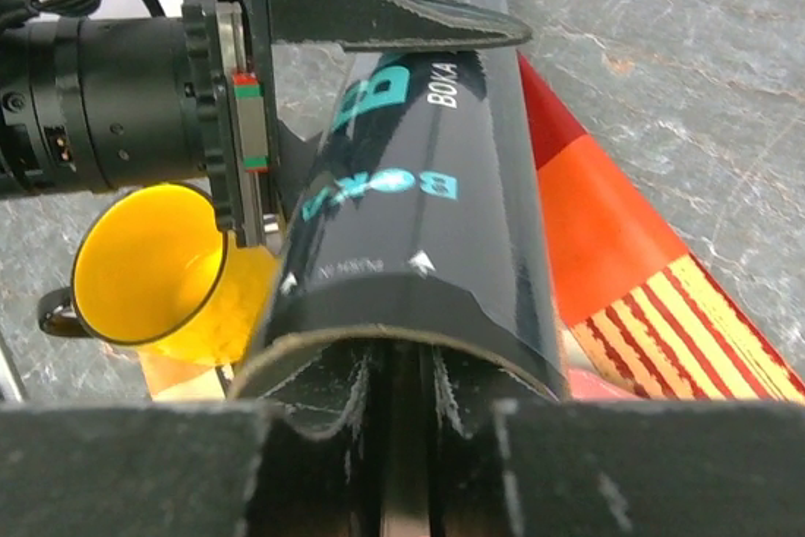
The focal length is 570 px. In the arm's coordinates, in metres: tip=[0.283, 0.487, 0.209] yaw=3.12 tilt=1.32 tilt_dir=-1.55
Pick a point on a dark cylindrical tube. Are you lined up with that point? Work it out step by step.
Dark cylindrical tube: pixel (417, 242)
Spot straight below the gripper: (469, 402)
Gap right in the image: about 0.010 m (as if seen from straight overhead; perspective puts the point's pixel left of the landing spot)
Gap up in the image: about -0.003 m
Image right, in the arm's axes = (cos(yaw), sin(yaw)) = (cos(3.12), sin(3.12)) = (-1.000, 0.022)
Image up, in the arm's axes = (-sin(yaw), cos(yaw)) = (-0.022, -1.000)
Move = gap right * image right + gap up * image up = 0.010 * (-1.000, 0.022) + (-0.003) * (-0.022, -1.000) = (-0.010, 0.003) m
Target = tip + move = (0.283, 0.487) + (-0.010, 0.003) = (0.273, 0.490) m
Distance to move = sqrt((-0.010)^2 + 0.003^2) = 0.010 m
Lined up (within 0.02 m)? 0.010 < 0.02, so yes
